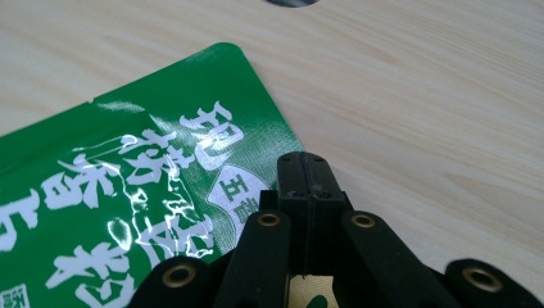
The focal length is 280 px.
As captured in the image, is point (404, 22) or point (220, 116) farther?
point (404, 22)

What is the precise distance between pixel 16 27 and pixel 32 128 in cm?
8.3

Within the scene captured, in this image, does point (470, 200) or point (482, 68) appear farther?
point (482, 68)

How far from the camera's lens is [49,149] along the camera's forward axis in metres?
0.096

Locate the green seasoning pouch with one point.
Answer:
(127, 212)

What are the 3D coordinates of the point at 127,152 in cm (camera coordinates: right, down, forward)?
(-5.1, -0.1, 9.9)

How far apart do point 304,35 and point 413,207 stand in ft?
0.346

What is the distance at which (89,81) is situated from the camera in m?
0.132

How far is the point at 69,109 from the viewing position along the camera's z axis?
11.6 cm

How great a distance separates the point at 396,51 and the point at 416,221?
9.5 cm

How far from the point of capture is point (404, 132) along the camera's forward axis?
13.1 centimetres

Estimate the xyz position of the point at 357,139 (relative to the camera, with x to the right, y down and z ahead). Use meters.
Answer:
(0.040, -0.007, 0.128)

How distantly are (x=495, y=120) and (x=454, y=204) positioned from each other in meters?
0.056

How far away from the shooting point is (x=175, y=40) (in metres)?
0.147

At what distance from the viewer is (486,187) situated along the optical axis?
0.400ft

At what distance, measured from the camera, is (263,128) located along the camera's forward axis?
0.112 meters

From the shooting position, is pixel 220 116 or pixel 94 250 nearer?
pixel 94 250

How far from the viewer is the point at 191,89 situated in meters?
0.120
